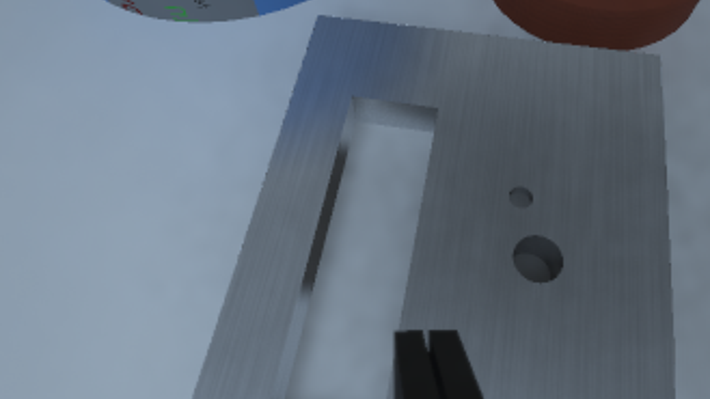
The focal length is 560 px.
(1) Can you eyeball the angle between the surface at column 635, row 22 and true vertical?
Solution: 0 deg
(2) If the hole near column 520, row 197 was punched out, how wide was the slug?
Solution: 0.8 centimetres
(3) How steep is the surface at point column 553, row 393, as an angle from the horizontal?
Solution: 0 deg
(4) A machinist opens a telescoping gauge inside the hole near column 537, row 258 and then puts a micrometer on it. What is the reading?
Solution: 1.5 centimetres
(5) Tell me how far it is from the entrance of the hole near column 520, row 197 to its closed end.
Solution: 0.4 centimetres
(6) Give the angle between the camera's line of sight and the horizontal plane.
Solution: 65 deg
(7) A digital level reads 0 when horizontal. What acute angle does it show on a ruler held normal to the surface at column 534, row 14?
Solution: 0 deg
